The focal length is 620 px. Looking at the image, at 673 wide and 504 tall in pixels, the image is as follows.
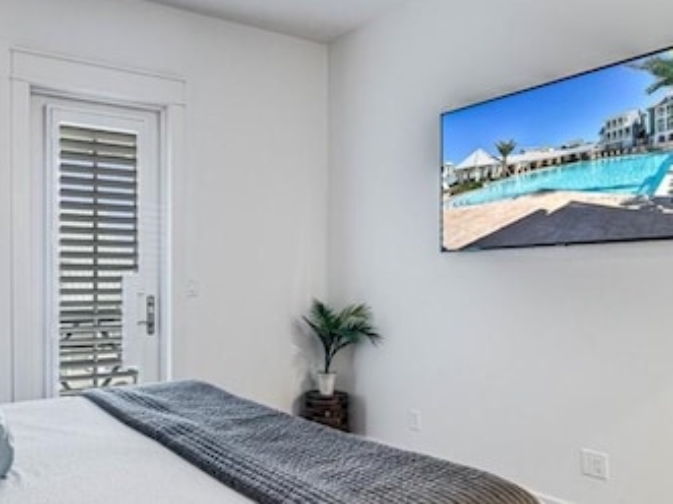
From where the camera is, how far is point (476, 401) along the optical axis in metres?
3.49

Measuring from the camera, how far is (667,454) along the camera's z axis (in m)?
2.76

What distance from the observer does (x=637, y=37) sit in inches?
117

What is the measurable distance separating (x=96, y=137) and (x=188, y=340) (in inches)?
53.0

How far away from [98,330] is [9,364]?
56cm

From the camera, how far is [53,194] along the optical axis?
3.35m

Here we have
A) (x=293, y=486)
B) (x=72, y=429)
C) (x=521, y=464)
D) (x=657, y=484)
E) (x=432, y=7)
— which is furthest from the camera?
(x=432, y=7)

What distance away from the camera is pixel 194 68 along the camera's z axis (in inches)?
152

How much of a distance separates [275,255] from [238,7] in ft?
5.11

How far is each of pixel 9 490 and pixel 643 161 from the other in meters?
2.63

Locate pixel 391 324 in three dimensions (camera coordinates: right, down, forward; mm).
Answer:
(321, 462, 3974)

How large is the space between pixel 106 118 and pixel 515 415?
111 inches

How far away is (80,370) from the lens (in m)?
3.41

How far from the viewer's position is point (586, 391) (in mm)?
3036

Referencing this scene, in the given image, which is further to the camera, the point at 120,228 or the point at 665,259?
the point at 120,228

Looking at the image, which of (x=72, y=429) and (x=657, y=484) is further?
(x=657, y=484)

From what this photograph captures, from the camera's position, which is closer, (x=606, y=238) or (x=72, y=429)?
(x=72, y=429)

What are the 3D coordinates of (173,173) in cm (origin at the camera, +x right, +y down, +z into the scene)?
(-101, -48, 374)

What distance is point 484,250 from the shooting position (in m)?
3.44

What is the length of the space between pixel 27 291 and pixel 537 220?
8.67 ft

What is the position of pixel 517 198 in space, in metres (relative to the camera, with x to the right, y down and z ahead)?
(0.85, -0.25, 3.28)

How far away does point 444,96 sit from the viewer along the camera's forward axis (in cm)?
377

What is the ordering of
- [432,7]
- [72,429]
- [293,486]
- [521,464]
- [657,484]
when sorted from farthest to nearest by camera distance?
1. [432,7]
2. [521,464]
3. [657,484]
4. [72,429]
5. [293,486]
